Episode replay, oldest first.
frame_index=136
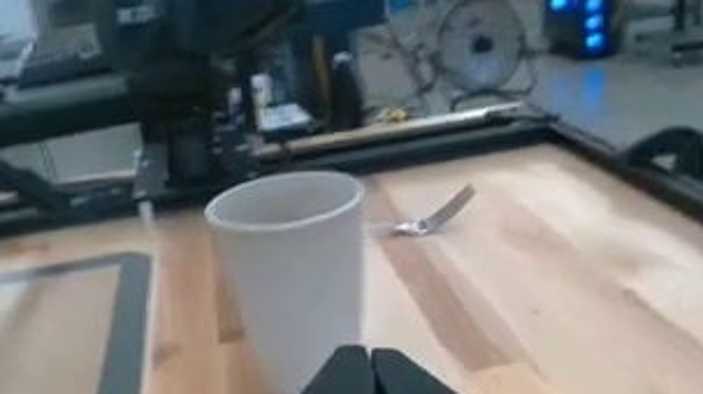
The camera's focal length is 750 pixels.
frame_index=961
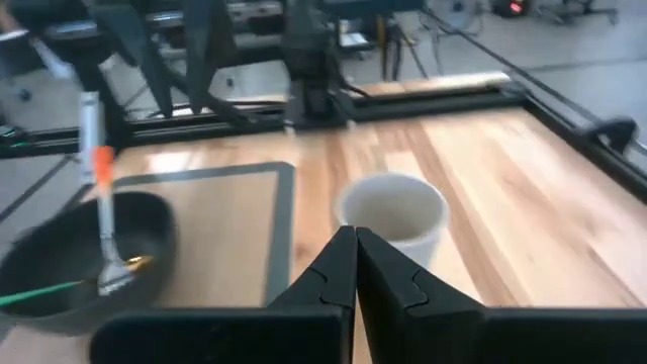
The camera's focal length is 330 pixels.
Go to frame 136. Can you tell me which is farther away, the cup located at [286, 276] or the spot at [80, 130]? spot at [80, 130]
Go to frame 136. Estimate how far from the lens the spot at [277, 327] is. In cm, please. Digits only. 38.6
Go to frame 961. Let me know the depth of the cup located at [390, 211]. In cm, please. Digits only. 29.1
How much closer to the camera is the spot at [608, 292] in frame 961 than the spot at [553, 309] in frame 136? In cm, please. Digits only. 18.3
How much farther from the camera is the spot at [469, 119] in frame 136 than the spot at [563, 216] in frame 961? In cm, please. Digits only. 49.3
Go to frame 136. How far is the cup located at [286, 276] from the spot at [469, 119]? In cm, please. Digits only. 52.6
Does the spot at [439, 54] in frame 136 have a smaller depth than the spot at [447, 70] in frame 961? no
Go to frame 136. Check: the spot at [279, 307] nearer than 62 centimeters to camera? yes
